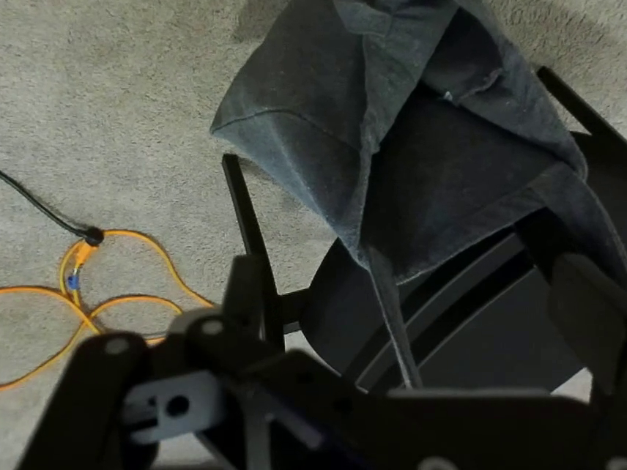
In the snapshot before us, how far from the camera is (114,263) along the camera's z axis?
1130 millimetres

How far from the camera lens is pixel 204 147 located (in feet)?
3.228

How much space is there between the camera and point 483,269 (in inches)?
13.90

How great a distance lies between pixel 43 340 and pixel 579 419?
1.354 metres

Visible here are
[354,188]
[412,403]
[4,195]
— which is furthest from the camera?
[4,195]

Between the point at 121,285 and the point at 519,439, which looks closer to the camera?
the point at 519,439

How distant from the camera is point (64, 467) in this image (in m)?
0.079

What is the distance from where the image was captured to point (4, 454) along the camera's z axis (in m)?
1.521

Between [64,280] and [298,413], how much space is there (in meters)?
1.176

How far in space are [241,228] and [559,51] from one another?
0.649 metres

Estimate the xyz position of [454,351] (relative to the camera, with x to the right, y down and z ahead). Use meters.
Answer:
(0.180, 0.149, 0.691)

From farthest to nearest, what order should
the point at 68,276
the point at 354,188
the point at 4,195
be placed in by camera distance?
the point at 68,276
the point at 4,195
the point at 354,188

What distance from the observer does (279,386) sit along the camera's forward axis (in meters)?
0.090

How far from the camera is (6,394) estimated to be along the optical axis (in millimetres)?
1355

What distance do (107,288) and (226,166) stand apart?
0.417 metres

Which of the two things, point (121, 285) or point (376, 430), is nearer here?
point (376, 430)

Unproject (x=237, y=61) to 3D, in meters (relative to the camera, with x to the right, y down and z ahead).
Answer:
(-0.126, -0.290, 0.888)

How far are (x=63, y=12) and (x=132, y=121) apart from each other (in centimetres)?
19.7

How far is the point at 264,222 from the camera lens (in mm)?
1131

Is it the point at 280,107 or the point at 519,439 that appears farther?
the point at 280,107

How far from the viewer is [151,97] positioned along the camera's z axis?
90.7 centimetres

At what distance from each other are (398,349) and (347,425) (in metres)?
0.213

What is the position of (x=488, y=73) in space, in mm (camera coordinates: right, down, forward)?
(130, -120, 398)
